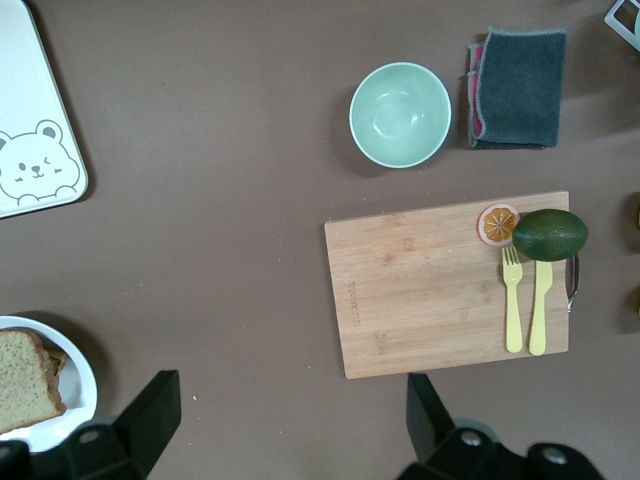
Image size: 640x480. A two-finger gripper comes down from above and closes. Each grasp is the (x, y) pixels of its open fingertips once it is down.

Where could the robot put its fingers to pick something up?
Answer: [[529, 265], [561, 200]]

